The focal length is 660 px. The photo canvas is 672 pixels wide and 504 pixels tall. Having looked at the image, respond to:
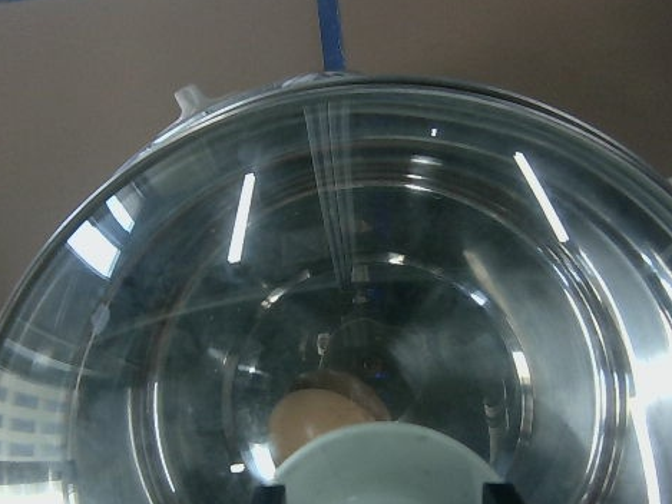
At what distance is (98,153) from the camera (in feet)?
1.073

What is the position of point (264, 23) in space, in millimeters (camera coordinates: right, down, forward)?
(-34, -109, 321)

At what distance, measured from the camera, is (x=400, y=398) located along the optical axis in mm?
284

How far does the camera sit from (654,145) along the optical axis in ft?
1.028

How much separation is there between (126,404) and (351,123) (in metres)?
0.126

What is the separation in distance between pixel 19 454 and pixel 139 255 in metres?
0.071

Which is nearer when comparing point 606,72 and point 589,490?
point 589,490

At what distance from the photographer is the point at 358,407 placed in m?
0.280

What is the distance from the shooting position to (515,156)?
20.6 cm

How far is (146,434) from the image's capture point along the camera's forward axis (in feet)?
0.800

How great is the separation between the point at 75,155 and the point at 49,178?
0.017 meters

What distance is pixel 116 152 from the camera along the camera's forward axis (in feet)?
1.071

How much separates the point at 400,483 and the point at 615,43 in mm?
248

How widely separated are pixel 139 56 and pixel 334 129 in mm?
160

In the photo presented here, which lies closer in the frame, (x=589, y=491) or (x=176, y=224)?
(x=176, y=224)

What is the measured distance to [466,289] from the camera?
0.898ft

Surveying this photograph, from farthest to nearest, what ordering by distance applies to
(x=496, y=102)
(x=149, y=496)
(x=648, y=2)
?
(x=648, y=2)
(x=149, y=496)
(x=496, y=102)

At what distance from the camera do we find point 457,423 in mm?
283

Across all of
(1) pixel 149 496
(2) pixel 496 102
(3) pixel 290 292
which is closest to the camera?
(2) pixel 496 102

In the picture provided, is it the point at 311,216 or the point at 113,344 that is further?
the point at 311,216

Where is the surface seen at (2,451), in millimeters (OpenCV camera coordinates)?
(-100, 60, 197)

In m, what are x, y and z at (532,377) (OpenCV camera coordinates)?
(0.081, 0.052, 0.272)

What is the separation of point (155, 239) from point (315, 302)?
0.284ft
